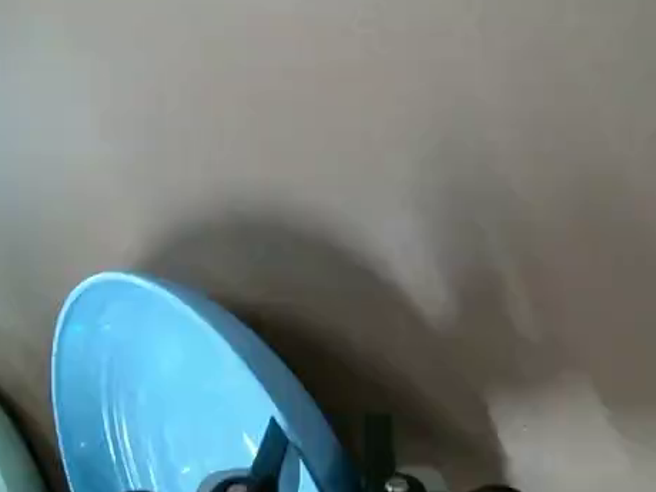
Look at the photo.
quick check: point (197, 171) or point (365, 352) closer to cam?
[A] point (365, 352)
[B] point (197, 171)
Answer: A
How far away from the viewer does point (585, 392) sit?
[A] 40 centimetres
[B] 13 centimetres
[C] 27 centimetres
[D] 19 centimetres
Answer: B
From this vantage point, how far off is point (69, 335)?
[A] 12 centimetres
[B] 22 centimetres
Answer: B
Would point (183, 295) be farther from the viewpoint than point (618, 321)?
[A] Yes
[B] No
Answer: A
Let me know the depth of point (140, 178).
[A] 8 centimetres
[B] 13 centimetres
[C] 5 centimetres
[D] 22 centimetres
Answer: D
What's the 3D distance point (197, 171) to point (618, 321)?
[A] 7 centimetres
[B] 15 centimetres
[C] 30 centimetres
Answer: B
